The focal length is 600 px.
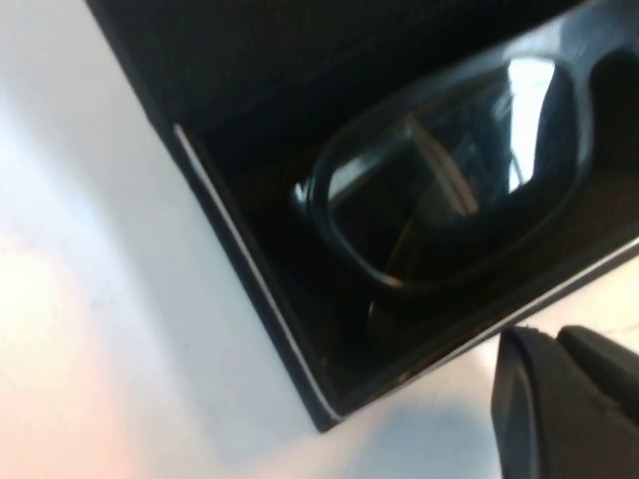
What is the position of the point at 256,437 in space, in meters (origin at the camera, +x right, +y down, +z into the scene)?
(-0.014, 0.044, 0.141)

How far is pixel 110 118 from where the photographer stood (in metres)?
0.166

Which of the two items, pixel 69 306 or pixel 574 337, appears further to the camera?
pixel 69 306

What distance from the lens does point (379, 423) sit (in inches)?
5.53

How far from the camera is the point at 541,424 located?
0.079m

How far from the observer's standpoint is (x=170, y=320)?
0.492 feet

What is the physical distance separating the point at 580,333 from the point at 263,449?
74mm

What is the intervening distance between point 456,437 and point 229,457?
52 mm

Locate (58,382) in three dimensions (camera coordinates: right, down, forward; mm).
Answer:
(-62, 32, 146)

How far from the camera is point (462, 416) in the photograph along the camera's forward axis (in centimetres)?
13.9

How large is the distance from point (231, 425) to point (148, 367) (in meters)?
0.025

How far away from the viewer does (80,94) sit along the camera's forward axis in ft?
0.551

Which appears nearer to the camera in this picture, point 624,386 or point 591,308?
point 624,386

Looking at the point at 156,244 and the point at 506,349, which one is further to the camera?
the point at 156,244

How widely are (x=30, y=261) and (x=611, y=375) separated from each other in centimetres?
13.4

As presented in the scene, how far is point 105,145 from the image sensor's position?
0.164 m

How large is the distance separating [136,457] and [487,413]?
81 mm

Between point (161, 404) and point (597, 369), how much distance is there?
9.6 centimetres

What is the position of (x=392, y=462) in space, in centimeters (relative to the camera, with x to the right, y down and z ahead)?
(1.7, 4.9, 13.8)

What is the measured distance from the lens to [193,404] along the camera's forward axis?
14.4 centimetres

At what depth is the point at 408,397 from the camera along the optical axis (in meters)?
0.142
